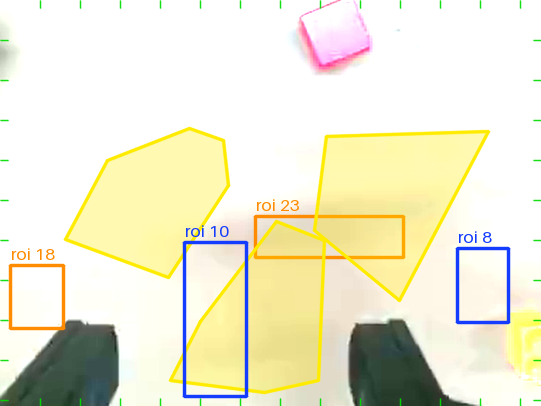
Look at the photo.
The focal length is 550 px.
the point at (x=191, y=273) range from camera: 62.0 cm.
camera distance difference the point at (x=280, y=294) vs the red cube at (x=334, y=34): 18.1 cm.
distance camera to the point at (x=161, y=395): 65.7 cm.
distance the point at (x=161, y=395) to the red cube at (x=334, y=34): 45.9 cm.
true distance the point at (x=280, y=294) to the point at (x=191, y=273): 10.1 cm.
